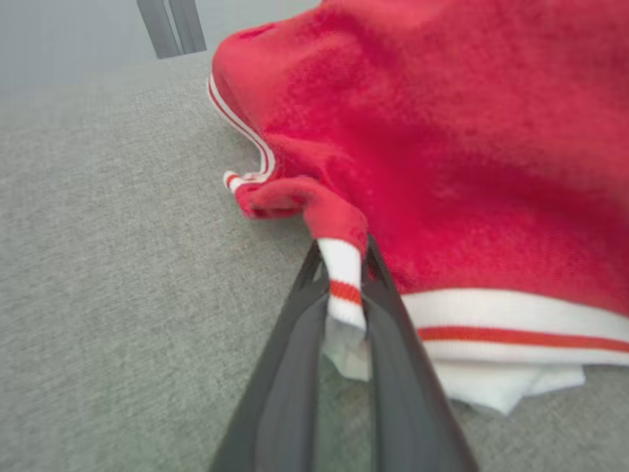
the point at (66, 92) distance from lens:
21 cm
estimated 3D distance, the point at (189, 209) to the point at (56, 434):
8 cm
camera depth of the point at (170, 181):
15 cm
line length the point at (66, 92) to the point at (73, 35):
32 cm
closest to lens, the point at (189, 209) or the point at (56, 434):
the point at (56, 434)
extra depth of the point at (4, 98) over the point at (156, 368):
11 cm
